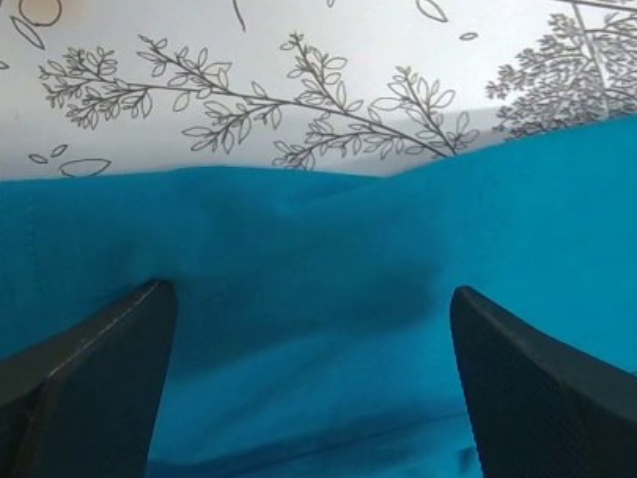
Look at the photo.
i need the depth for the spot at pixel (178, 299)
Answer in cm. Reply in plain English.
Looking through the camera, the spot at pixel (178, 299) is about 15.2 cm away.

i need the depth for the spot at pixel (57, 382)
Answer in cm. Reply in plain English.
Looking through the camera, the spot at pixel (57, 382) is about 8.6 cm away.

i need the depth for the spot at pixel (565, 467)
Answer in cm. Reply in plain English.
Looking through the camera, the spot at pixel (565, 467) is about 8.0 cm away.

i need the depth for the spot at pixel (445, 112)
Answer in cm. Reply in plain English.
Looking through the camera, the spot at pixel (445, 112) is about 14.9 cm away.

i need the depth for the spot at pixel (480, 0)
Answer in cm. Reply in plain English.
Looking through the camera, the spot at pixel (480, 0) is about 13.9 cm away.

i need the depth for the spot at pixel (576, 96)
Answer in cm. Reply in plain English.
Looking through the camera, the spot at pixel (576, 96) is about 15.3 cm away.

